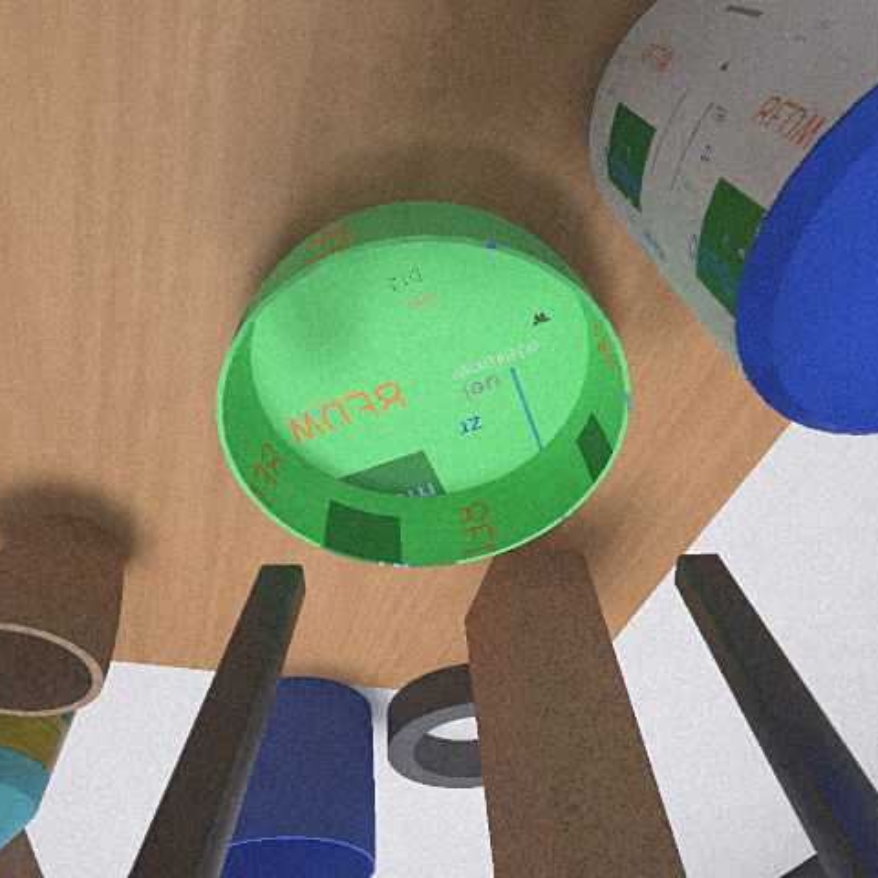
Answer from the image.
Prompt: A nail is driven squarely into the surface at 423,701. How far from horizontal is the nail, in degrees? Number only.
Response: 0

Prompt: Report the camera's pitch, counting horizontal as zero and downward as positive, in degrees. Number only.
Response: 51

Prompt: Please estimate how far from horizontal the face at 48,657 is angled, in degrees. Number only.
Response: 82

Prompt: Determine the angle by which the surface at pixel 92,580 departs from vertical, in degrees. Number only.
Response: 10

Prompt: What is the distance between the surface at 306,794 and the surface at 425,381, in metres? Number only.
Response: 0.21

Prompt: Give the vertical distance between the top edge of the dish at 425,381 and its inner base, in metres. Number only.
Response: 0.04

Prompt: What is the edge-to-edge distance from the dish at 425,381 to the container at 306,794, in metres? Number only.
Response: 0.14

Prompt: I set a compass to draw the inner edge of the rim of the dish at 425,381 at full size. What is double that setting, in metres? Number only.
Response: 0.13

